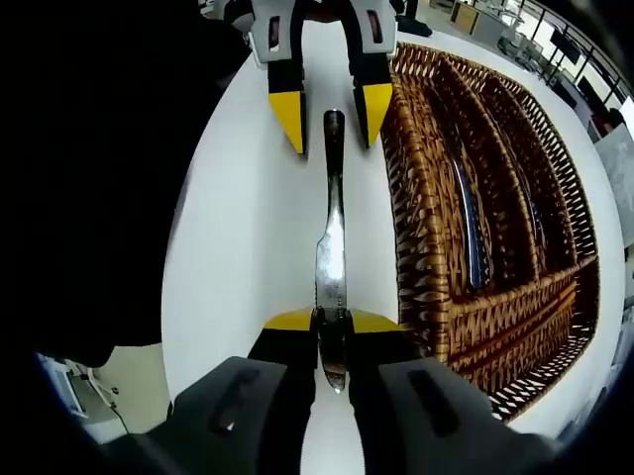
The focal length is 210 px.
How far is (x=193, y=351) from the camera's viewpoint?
0.354 feet

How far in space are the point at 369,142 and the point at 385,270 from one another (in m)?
0.09

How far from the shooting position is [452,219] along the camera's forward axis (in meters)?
0.14

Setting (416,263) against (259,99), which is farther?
(259,99)

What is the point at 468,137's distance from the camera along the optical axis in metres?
0.15

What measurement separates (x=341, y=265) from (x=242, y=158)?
0.12 metres

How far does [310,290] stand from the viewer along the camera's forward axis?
12.4 cm

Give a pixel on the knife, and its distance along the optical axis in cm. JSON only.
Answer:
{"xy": [331, 258], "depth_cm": 12.5}

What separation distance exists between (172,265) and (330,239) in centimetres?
12.7

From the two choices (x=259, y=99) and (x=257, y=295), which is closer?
(x=257, y=295)

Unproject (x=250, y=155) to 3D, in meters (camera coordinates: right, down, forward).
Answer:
(-0.066, -0.055, 0.163)

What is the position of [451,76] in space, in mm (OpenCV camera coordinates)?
(132, -155, 155)

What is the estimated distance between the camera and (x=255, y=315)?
119mm

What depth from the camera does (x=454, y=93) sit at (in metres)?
0.16

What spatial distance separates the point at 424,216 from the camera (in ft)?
0.31

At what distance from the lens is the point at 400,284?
12.3 centimetres

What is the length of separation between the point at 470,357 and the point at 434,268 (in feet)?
0.32

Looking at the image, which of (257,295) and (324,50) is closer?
(257,295)
